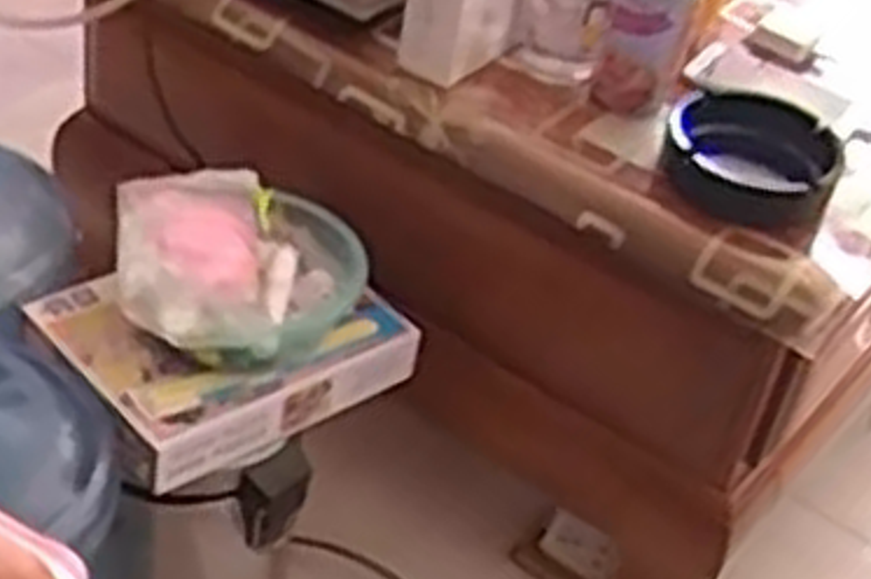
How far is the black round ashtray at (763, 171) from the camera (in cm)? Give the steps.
Endpoints: (660, 159), (845, 159)
Physical span ≈ 13.9 cm
Apparent span = 845 − 660 = 185 px
Focal length ≈ 1540 px
Depth = focal length × physical span / apparent span = 1540 × 13.9 / 185 = 115.7 cm
